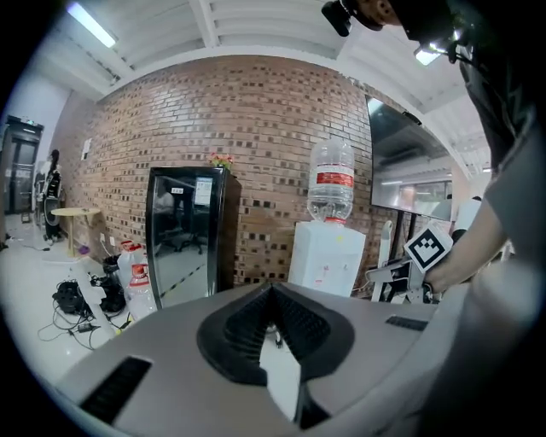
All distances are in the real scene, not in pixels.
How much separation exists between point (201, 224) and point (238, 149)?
26.22 inches

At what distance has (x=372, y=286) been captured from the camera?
44.90 inches

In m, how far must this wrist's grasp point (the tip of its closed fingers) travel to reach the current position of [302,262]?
0.572

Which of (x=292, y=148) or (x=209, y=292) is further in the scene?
(x=292, y=148)

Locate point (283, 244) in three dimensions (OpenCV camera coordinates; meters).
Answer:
(0.070, 0.209, 0.985)

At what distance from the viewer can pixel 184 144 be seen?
83.8 cm

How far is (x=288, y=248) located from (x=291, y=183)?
50.8 cm

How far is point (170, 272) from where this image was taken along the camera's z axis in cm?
49.5

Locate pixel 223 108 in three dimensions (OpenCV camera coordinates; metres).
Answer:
(-0.419, -0.901, 0.838)

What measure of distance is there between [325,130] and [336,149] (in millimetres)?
529

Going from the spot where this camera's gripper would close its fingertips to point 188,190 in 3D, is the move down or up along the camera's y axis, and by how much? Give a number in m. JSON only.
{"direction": "up", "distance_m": 0.167}

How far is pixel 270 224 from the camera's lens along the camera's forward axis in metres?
0.960

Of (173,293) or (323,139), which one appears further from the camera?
(323,139)

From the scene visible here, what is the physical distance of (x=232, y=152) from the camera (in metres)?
0.884

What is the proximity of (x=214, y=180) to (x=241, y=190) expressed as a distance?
0.436 meters

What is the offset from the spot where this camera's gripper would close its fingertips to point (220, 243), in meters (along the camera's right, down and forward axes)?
(-0.243, 0.060, 0.419)

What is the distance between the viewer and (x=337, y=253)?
0.572 metres

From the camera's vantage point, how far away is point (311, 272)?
581 mm

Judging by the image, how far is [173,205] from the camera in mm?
478

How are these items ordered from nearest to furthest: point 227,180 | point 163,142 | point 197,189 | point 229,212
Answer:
1. point 197,189
2. point 227,180
3. point 229,212
4. point 163,142

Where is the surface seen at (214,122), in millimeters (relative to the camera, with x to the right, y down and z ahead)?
(-484, -768, 844)

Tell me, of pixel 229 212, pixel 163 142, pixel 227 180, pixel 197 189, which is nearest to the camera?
pixel 197 189

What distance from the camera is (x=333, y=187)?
0.599m

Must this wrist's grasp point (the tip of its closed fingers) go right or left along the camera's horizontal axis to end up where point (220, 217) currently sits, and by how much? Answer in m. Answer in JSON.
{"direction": "left", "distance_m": 0.231}

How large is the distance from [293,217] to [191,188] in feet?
2.306

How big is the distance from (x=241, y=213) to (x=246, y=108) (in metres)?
0.864

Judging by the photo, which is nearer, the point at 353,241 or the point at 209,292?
the point at 209,292
